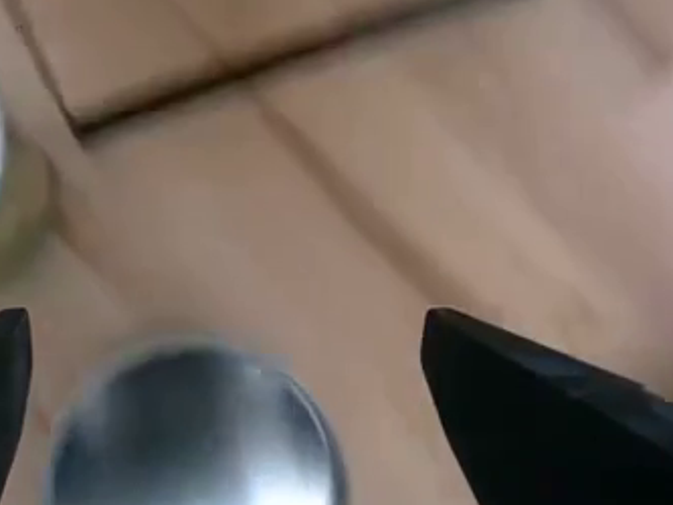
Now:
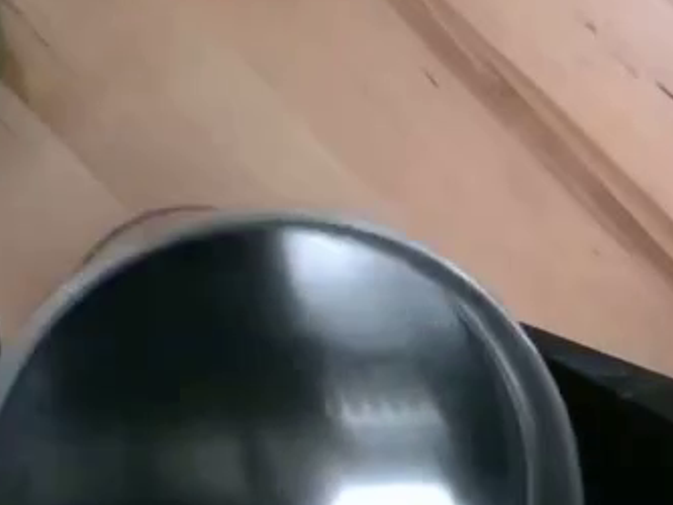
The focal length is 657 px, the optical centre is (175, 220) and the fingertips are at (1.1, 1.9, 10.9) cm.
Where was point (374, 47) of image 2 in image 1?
[315, 227]
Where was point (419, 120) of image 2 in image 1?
[341, 272]
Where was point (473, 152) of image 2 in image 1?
[378, 294]
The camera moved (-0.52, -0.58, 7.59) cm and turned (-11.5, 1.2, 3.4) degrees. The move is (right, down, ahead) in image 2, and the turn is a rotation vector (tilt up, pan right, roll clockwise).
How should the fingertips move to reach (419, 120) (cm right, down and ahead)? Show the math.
Match in image 1: (341, 272)
Lens distortion: small
With the camera's turn undone = (341, 272) rotated by (11.5, -1.2, -3.4) degrees = (326, 130)
Shift in x = 326 − 419 = -93 px
Pixels from centre = 326 − 175 = 151 px
Depth = (focal length × move right − pixels from centre × move ahead) / shift = (657 × (-0.52) − 151 × 7.59) / (-93) = (-341.64 − 1146.09) / (-93) = -1487.73 / (-93) = 16.0 cm
Right of the camera = (x − centre x) × depth / focal length = (419 − 175) × 16.0 / 657 = 5.9 cm
Down from the camera = (y − centre y) × depth / focal length = (120 − 220) × 16.0 / 657 = -2.4 cm
Offset = (right, down, depth) − fingertips = (5.9, -2.4, 16.0) − (1.1, 1.9, 10.9) = (4.8, -4.3, 5.1) cm
If I closed now, would that point be between the fingertips? no
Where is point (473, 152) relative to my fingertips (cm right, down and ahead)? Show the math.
Match in image 1: (378, 294)
Lens distortion: small
With the camera's turn undone = (378, 294) rotated by (11.5, -1.2, -3.4) degrees = (363, 150)
Shift in x = 363 − 473 = -110 px
Pixels from centre = 363 − 175 = 188 px
Depth = (focal length × move right − pixels from centre × move ahead) / shift = (657 × (-0.52) − 188 × 7.59) / (-110) = (-341.64 − 1426.92) / (-110) = -1768.56 / (-110) = 16.1 cm
Right of the camera = (x − centre x) × depth / focal length = (473 − 175) × 16.1 / 657 = 7.3 cm
Down from the camera = (y − centre y) × depth / focal length = (152 − 220) × 16.1 / 657 = -1.7 cm
Offset = (right, down, depth) − fingertips = (7.3, -1.7, 16.1) − (1.1, 1.9, 10.9) = (6.2, -3.6, 5.2) cm
If I closed now, would that point be between the fingertips? no
